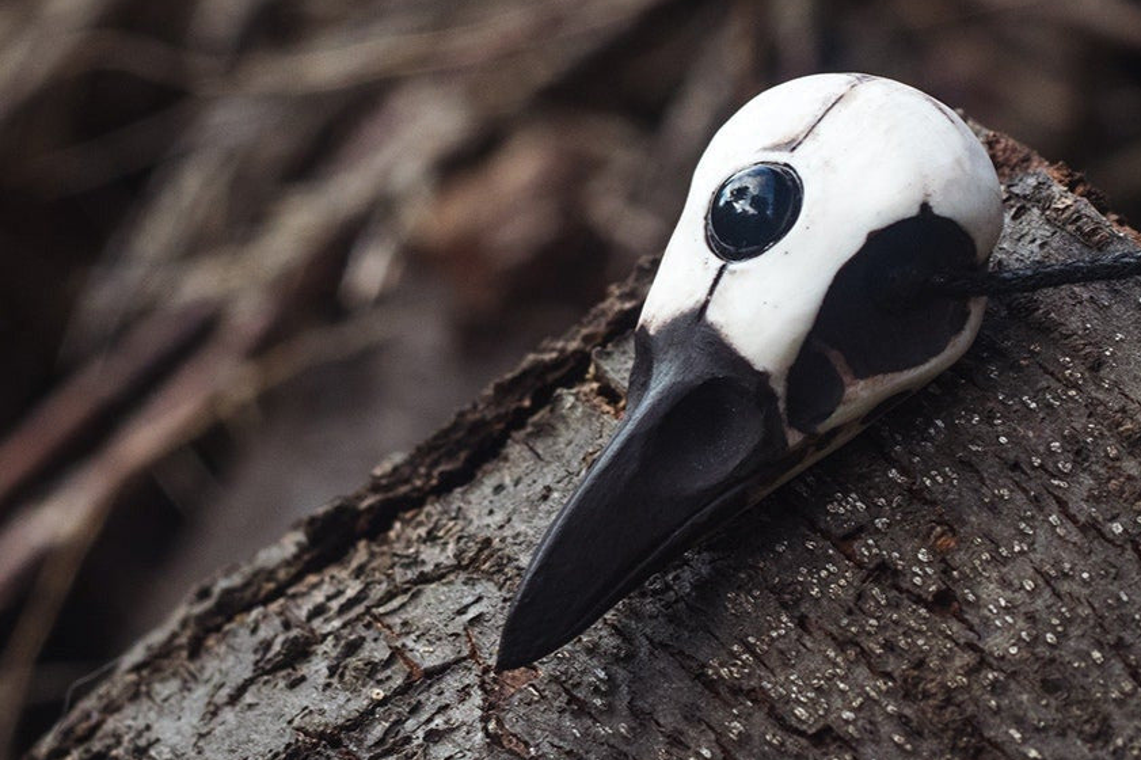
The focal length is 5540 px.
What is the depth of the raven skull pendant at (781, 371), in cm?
43.1
